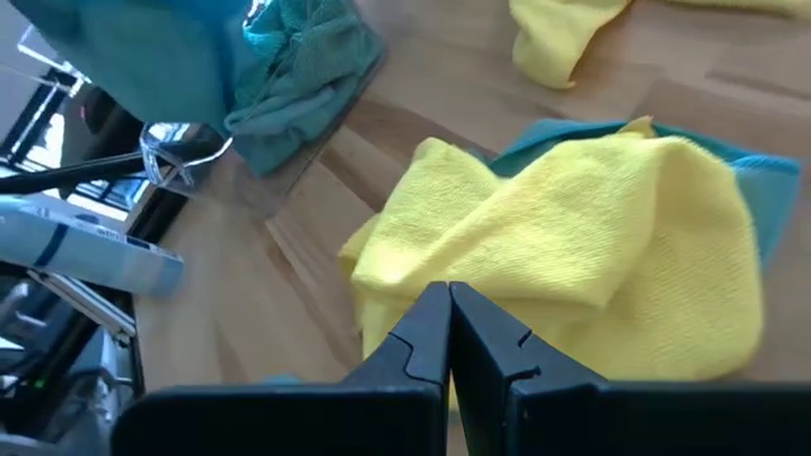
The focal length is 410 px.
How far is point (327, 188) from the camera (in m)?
0.389
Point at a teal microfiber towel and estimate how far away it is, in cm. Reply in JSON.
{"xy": [311, 38], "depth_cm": 36.6}
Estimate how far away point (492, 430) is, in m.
0.068
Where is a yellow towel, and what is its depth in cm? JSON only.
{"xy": [601, 242], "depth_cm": 16.4}
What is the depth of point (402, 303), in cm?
20.7
